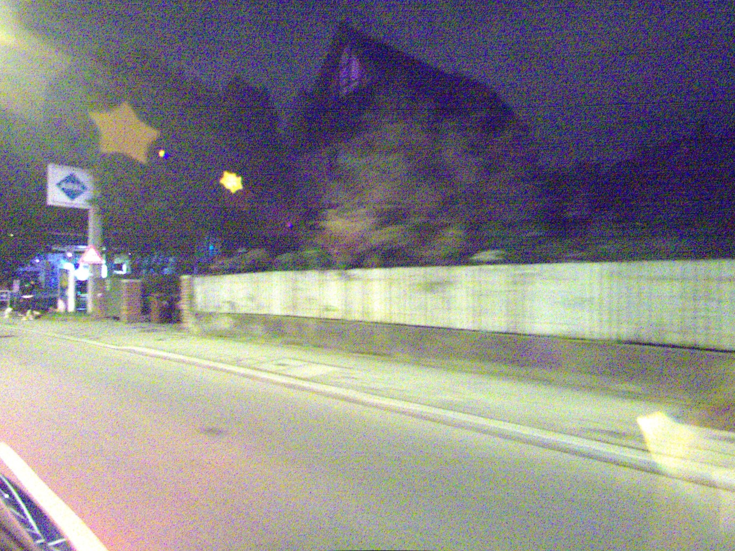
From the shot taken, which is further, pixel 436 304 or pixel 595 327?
pixel 436 304

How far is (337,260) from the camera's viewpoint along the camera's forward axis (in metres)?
9.55

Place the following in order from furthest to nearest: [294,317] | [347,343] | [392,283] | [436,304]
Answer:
1. [294,317]
2. [347,343]
3. [392,283]
4. [436,304]

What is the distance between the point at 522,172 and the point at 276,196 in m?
24.9

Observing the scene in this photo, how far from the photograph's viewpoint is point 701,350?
4.80 meters

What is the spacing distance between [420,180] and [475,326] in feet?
9.92

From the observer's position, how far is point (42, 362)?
9193 mm

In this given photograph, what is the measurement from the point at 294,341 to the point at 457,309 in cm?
388

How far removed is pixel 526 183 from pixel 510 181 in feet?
2.43

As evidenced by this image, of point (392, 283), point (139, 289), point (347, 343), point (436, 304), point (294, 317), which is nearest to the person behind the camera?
point (436, 304)

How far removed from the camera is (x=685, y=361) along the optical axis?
4889mm

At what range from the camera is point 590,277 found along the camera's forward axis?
18.6 feet

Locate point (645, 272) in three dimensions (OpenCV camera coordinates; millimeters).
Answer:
(3424, -28, 5526)

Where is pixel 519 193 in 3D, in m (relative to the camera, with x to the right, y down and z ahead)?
(2.55, -1.35, 7.60)

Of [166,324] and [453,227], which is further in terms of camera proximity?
[166,324]

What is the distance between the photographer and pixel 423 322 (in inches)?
294

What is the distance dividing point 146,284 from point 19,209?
18036 mm

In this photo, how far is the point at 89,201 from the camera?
20.8 meters

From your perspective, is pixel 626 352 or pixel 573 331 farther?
pixel 573 331

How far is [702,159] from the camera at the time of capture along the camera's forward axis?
3090 centimetres

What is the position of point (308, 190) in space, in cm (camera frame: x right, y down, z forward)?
(-409, -571, 3182)

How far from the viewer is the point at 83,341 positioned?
12388mm

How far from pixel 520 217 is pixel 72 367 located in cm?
837
